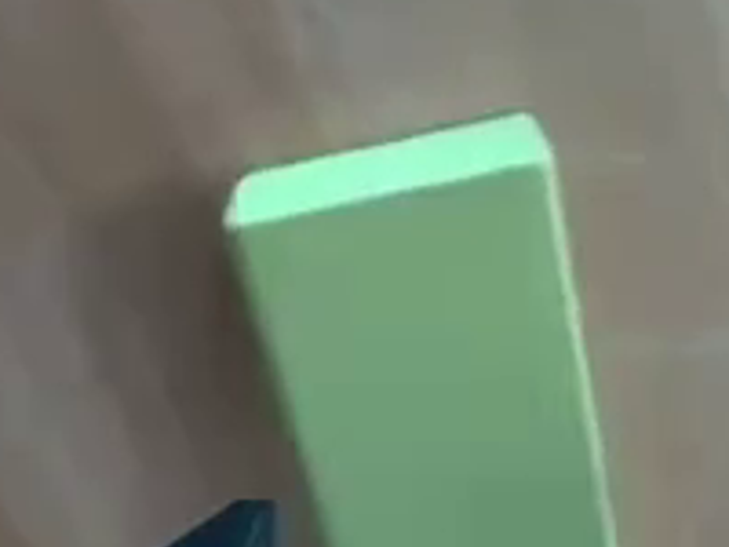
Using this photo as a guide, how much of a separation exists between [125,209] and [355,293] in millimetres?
33

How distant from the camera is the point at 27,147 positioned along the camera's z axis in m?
0.131

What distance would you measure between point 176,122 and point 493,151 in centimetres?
3.6

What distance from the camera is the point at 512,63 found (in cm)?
12.8

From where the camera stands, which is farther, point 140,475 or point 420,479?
point 140,475

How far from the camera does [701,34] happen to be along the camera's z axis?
12.7 cm

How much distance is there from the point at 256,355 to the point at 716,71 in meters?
0.061

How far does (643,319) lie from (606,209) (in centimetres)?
1.5

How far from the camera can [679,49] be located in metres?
0.128

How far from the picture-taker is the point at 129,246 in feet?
0.442

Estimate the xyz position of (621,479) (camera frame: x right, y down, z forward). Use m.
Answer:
(0.033, 0.026, 0.147)

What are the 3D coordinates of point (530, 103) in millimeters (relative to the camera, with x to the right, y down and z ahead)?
(18, -18, 130)

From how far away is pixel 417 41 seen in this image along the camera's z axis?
0.417 feet

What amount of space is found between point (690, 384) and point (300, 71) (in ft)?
0.199

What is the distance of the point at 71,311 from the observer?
0.452ft

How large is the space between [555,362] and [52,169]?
0.058 m

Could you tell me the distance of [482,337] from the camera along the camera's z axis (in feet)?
0.382

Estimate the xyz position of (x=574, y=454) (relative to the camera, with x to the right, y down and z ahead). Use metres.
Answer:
(0.022, 0.019, 0.122)

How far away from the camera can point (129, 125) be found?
130 mm
